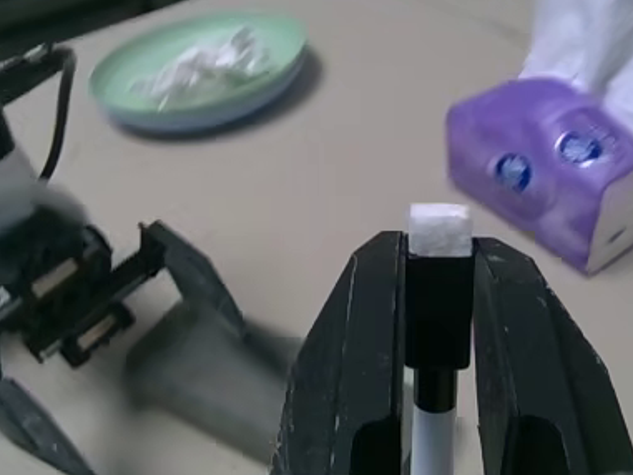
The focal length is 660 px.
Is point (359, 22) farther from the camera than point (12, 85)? Yes
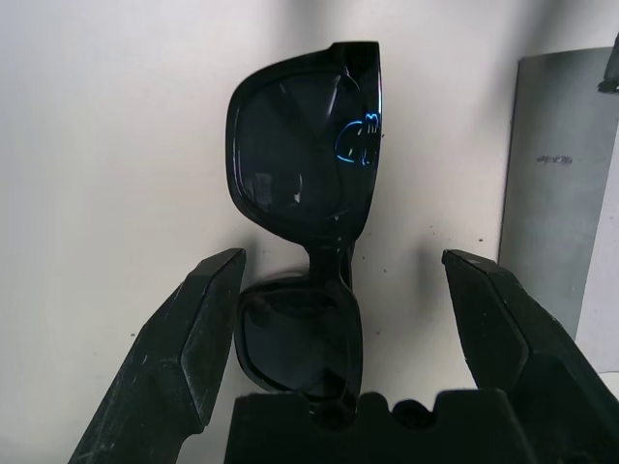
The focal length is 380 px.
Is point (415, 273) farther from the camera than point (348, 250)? Yes
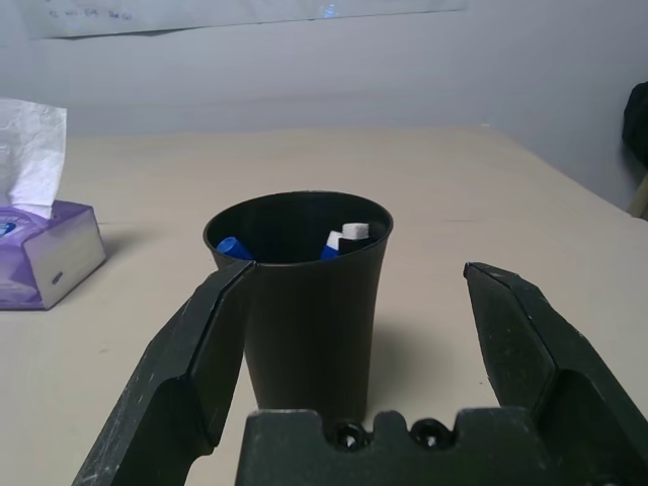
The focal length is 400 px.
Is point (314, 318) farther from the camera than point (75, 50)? No
